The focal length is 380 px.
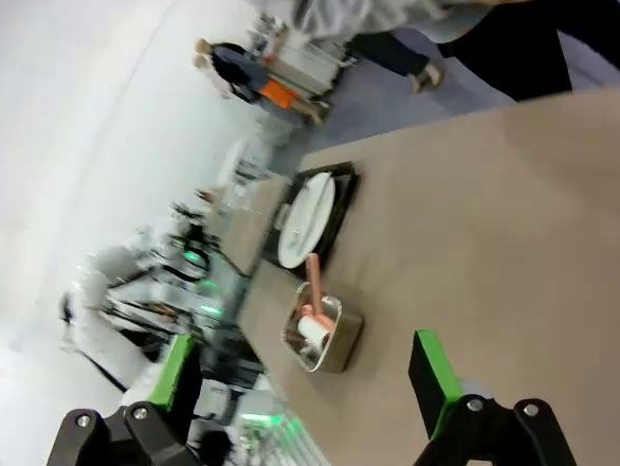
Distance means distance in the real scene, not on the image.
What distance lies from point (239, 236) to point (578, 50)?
7.178 feet

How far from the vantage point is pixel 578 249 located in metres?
0.329

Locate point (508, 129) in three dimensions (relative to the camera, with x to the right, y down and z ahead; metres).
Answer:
(0.277, -0.145, 0.476)

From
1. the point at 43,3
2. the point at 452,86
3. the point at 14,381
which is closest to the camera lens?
the point at 452,86

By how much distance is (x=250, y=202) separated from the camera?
2.438 meters

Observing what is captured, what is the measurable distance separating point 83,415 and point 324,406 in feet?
1.948

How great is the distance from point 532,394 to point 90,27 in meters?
4.913

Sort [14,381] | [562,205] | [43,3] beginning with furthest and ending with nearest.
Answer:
[43,3]
[14,381]
[562,205]

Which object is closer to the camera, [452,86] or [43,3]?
[452,86]

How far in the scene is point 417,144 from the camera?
67.5 cm

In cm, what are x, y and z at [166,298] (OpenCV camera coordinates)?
(-78.0, 35.2, 197.5)

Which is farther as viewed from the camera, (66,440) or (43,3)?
(43,3)

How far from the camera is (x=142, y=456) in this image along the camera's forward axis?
0.304 feet

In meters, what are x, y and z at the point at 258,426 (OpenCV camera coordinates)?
(-0.149, 0.556, 1.008)

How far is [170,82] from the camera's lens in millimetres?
4083

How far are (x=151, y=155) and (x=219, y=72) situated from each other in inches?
48.64

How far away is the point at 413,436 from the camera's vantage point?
0.427 m

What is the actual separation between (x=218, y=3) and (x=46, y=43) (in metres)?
2.167

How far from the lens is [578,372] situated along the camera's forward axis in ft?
0.925

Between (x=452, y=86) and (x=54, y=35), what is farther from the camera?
(x=54, y=35)

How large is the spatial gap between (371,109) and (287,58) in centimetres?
140.7

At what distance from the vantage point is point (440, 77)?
7.672 feet

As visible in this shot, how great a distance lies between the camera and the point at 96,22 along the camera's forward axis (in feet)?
11.521
